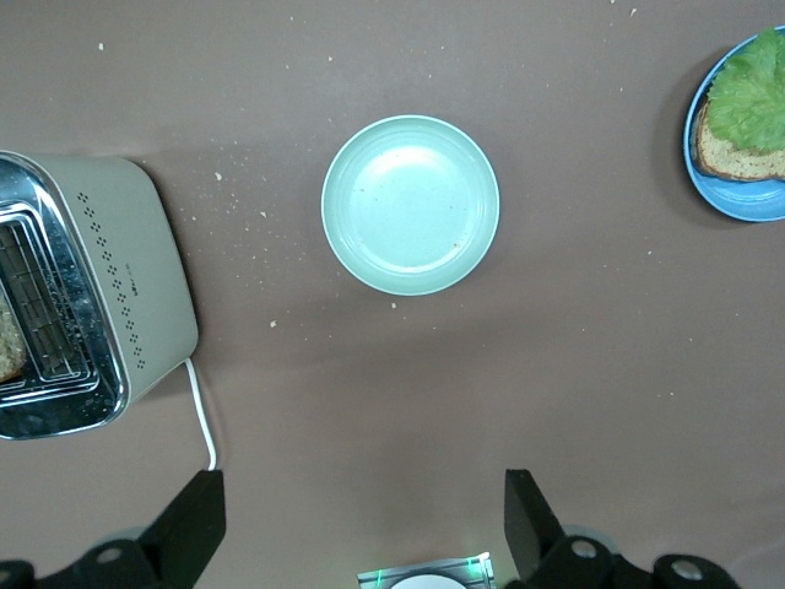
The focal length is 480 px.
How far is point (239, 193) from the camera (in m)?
0.549
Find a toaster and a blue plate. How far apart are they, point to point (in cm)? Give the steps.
Toaster: at (99, 322), depth ≈ 40.5 cm
Blue plate: at (410, 195), depth ≈ 54.4 cm
Gap in the image plane ≈ 30.4 cm
Depth gap = 54.4 − 40.5 = 13.9 cm
Distance = √(gap in the image plane² + depth gap²) = √(30.4² + 13.9²) = 33.4 cm
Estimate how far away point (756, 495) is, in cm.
65.0
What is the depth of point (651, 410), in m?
0.618
